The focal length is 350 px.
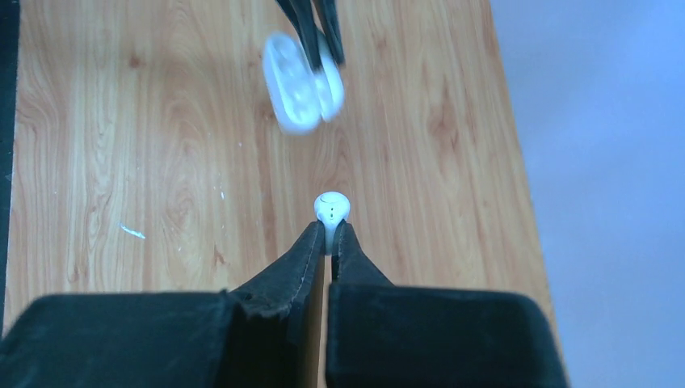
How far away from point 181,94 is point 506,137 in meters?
0.51

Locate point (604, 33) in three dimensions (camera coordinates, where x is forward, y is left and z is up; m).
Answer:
(0.462, -0.358, 0.213)

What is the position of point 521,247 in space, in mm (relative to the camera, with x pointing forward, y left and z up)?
(555, -293, -90)

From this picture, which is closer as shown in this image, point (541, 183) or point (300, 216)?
point (300, 216)

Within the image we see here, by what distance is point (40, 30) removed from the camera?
1.317ft

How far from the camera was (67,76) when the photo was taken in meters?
0.40

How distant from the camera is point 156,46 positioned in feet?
1.44

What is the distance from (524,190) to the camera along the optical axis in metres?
0.58

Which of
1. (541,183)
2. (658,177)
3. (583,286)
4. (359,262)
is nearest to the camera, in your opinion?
(359,262)

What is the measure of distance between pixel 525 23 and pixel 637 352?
0.51m

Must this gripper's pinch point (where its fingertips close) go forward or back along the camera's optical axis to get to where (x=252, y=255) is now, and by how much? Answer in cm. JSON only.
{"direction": "forward", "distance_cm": 27.5}

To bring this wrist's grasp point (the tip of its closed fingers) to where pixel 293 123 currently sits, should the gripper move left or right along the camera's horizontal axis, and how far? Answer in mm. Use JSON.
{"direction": "left", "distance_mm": 22}

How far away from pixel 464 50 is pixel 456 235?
12.84 inches

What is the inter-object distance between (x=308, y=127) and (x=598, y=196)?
0.46 metres

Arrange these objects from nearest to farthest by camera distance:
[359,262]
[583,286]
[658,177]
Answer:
[359,262] → [658,177] → [583,286]

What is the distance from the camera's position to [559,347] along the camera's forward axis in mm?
542

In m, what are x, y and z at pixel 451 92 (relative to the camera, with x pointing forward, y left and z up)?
(0.574, -0.186, 0.165)

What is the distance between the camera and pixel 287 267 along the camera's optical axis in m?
0.10

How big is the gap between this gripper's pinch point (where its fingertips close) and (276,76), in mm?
118

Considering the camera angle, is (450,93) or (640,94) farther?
(450,93)

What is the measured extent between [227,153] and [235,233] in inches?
3.98

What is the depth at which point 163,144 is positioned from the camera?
418mm

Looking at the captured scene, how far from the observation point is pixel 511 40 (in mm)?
606

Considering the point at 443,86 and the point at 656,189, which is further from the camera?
the point at 443,86

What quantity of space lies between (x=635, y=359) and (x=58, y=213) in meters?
0.72

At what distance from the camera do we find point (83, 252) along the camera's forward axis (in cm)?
37.0

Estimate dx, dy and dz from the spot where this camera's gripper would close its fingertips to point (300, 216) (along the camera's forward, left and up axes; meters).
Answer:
(0.304, 0.044, -0.014)
